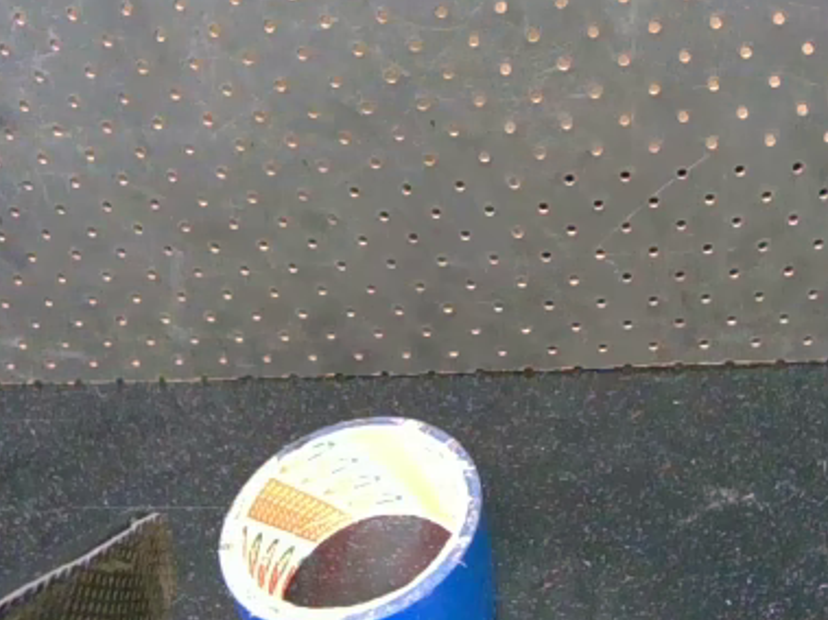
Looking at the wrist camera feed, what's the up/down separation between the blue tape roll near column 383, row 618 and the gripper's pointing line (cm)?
10.1 cm down
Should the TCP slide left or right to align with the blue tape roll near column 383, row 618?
Left
